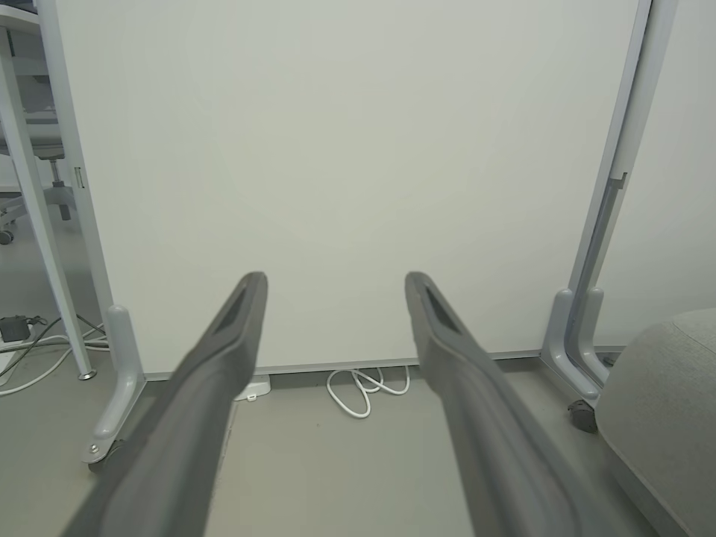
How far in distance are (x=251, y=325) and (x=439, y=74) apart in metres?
0.659

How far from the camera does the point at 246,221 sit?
26.56 inches

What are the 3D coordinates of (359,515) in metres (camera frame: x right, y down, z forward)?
(0.004, 0.405, 0.600)

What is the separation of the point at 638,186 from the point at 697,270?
31.3cm

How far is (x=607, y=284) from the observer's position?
85.7 centimetres

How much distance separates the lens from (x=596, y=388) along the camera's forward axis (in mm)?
796

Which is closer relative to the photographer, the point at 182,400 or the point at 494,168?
the point at 182,400

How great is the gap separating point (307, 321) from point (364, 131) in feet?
1.313

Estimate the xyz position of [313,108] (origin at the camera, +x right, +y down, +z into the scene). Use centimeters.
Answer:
(-7.5, -27.5, 61.3)

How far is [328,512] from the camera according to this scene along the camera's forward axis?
60.2 cm

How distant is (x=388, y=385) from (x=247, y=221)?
507 mm

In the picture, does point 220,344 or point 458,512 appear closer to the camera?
point 220,344

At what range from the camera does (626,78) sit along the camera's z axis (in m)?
0.667

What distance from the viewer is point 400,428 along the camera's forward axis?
0.767 meters

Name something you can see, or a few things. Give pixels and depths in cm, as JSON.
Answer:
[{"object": "table leg", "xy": [30, 202], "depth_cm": 72.1}]

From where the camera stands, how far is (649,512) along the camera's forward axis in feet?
1.752

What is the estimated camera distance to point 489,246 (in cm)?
76.8

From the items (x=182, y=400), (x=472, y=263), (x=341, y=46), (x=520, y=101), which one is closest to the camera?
(x=182, y=400)
